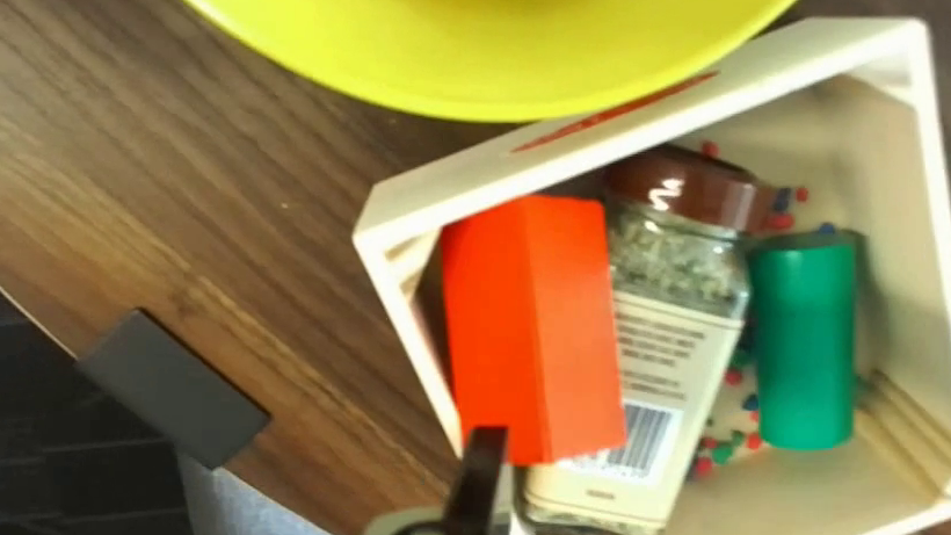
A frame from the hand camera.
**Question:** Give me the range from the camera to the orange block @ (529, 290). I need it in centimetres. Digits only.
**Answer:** 18.8

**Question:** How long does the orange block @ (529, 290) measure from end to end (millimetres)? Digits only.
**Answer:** 59

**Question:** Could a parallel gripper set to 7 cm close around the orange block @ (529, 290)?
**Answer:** yes

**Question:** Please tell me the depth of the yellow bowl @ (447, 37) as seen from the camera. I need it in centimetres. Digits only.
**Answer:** 20.2

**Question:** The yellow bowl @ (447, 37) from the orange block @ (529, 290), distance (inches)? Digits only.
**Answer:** 2.6

